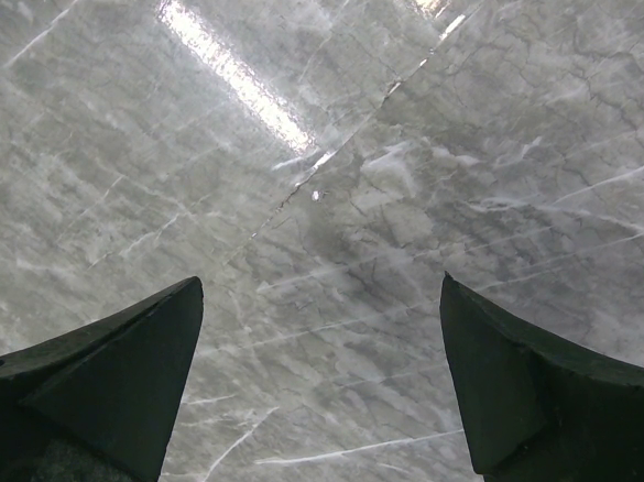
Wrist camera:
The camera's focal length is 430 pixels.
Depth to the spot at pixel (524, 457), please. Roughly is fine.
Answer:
Close to 3 inches.
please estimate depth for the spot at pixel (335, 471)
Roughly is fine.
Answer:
The depth is 10 inches.
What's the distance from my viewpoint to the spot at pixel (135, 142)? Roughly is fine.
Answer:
It's 8 inches away.
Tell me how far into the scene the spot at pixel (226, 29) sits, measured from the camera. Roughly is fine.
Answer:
Roughly 7 inches.
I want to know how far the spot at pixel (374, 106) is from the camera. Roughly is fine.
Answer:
It's about 7 inches away.
